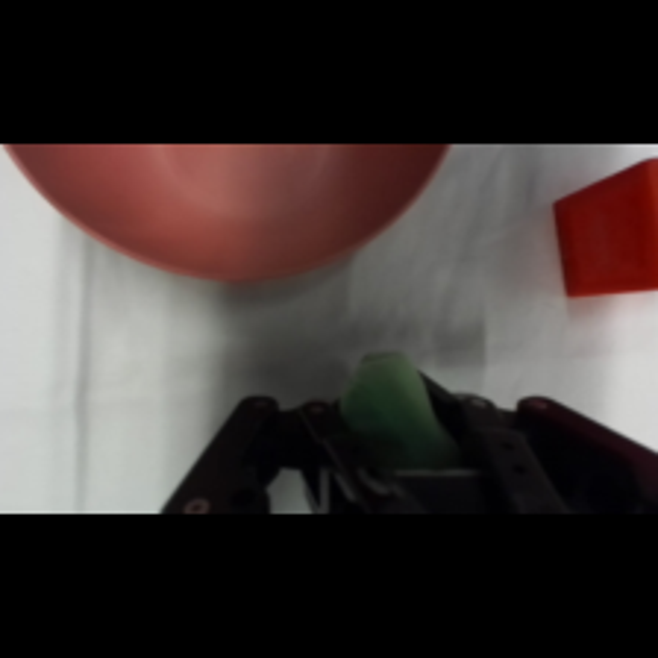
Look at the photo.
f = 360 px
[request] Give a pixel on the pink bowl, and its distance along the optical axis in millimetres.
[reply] [221, 207], 180 mm
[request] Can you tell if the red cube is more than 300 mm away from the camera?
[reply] No
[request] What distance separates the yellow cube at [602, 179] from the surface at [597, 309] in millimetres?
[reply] I don't see a yellow cube.
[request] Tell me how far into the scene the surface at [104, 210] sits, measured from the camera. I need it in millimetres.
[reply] About 139 mm
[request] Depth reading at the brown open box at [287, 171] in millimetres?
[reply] I can't answer that: there isn't a brown open box in the photo.
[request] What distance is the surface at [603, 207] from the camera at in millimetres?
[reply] About 168 mm
